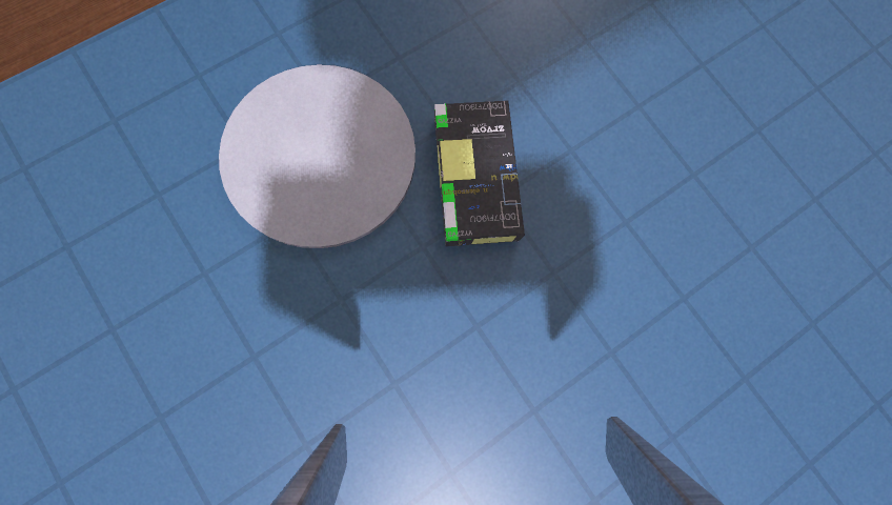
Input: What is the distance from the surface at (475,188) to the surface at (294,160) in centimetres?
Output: 9.0 cm
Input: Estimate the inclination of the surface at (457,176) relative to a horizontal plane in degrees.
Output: 0 deg
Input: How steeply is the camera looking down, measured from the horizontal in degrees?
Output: 79 deg
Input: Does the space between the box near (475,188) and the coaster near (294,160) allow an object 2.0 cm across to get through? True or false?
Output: false
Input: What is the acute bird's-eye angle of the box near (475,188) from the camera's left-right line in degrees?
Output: 85 deg
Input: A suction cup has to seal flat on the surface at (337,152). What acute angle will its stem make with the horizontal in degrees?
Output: 90 deg
